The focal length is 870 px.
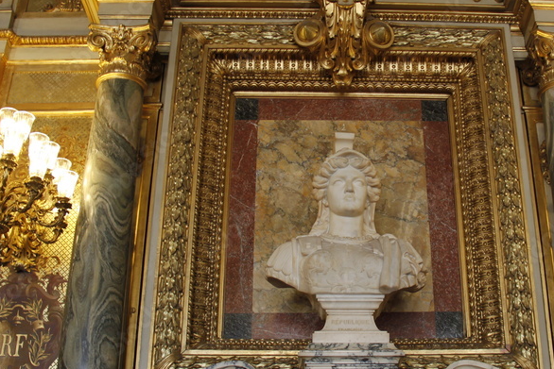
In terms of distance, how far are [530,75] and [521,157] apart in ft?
2.71

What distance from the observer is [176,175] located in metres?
6.06

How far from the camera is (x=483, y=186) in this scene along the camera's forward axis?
610 cm

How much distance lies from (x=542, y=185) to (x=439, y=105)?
3.35 ft

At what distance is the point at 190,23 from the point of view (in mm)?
6759

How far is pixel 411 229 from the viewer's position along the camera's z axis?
241 inches

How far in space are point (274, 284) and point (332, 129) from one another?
1.45m

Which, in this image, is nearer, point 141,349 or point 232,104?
point 141,349

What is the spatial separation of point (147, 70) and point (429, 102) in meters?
2.13

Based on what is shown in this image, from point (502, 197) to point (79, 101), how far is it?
3.21 metres

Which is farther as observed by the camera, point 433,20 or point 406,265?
point 433,20

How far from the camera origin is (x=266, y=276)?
5.78m

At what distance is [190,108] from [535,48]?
255 centimetres

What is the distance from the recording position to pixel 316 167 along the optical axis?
638 centimetres

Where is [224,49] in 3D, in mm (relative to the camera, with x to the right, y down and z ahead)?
(-391, -1016, 6639)

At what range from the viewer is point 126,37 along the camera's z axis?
626 cm

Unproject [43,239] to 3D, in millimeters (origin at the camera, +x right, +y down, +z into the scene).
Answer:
(-1565, 371, 6019)

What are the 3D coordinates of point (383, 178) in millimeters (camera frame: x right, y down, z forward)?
(777, -42, 6340)

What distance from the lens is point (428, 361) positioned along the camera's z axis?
5.53 metres

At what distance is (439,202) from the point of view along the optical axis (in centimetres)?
625

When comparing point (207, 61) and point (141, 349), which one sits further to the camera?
point (207, 61)
